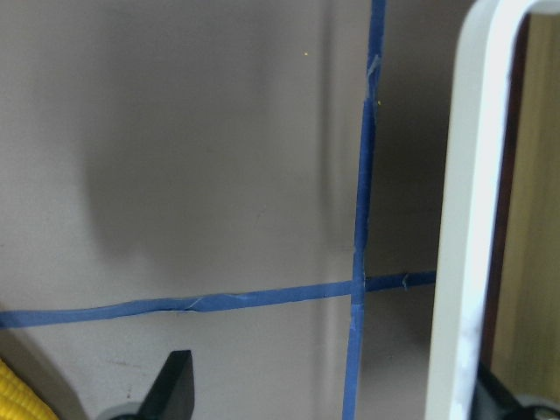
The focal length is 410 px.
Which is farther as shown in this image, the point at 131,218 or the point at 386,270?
the point at 386,270

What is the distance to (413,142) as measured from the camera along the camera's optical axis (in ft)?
0.889

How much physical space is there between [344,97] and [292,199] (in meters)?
0.070

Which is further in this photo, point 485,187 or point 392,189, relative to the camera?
point 392,189

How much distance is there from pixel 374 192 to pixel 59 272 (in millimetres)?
193

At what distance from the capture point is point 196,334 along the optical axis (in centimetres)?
24.9

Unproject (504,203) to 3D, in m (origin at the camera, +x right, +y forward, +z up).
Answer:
(0.085, 0.156, 0.003)

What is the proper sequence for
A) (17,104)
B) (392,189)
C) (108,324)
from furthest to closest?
(392,189) > (108,324) > (17,104)

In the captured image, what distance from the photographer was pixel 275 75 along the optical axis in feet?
0.764

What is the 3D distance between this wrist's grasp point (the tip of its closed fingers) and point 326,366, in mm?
135

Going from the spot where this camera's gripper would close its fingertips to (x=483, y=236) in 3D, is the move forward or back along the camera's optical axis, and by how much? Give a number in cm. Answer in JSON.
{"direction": "back", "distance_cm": 2.1}

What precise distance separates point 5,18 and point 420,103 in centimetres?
23.4

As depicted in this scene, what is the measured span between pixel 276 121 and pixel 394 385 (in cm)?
21.6

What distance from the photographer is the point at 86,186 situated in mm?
213

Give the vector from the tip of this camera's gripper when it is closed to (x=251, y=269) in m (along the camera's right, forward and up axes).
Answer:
(-0.032, 0.091, 0.021)

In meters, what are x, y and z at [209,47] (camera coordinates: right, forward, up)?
(-0.039, 0.219, 0.088)

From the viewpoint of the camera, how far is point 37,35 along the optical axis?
0.633 feet

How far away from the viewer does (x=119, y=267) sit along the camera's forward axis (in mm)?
226

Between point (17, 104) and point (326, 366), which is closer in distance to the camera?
point (17, 104)

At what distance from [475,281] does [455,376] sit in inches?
1.26

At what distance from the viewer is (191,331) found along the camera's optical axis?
24.7cm

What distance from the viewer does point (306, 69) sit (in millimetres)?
238

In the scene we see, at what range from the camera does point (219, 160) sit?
23.2 cm

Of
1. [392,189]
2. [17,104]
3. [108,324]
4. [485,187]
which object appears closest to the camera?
[485,187]

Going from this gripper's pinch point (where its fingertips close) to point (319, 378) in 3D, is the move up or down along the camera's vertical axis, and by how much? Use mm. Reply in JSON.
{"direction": "down", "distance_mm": 60}

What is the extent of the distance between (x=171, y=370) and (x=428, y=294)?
224 mm

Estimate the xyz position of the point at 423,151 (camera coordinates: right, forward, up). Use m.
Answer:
(0.096, 0.275, 0.041)
